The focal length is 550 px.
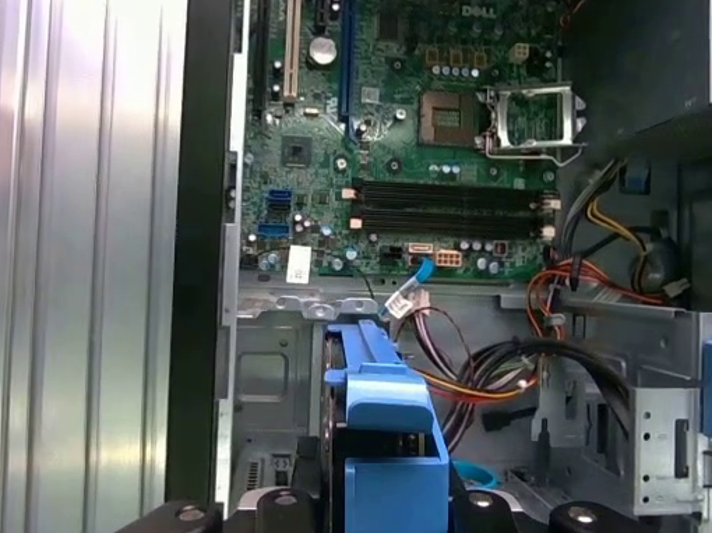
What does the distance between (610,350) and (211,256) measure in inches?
10.06

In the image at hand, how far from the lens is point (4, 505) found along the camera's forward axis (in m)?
0.38

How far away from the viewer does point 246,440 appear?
402 millimetres

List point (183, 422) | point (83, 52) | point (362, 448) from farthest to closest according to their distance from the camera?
point (83, 52) → point (183, 422) → point (362, 448)

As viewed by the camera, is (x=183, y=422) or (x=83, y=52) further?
(x=83, y=52)

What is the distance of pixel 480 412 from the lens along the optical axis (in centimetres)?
42.7

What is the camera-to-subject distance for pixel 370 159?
40.2cm

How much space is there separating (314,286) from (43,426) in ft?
0.71

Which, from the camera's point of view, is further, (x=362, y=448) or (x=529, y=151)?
(x=529, y=151)

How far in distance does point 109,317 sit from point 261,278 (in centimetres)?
11.5

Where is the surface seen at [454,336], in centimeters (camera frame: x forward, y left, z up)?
(41.9, -7.3, -5.3)

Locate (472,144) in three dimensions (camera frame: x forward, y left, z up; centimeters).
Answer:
(41.0, -8.6, 9.1)

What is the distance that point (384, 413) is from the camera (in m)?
0.12

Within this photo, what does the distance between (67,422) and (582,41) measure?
46.5 cm

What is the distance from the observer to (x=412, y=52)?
15.99 inches

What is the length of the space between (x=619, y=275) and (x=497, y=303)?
0.10m

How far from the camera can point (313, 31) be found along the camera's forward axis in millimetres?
395

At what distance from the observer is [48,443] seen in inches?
15.26

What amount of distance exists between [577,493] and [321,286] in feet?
0.74

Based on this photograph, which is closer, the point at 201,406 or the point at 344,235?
the point at 201,406

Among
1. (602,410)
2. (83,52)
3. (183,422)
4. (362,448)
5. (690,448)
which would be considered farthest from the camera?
(602,410)

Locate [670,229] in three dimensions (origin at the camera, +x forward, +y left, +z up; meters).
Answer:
(0.441, -0.249, 0.029)

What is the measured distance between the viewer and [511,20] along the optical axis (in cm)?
41.7
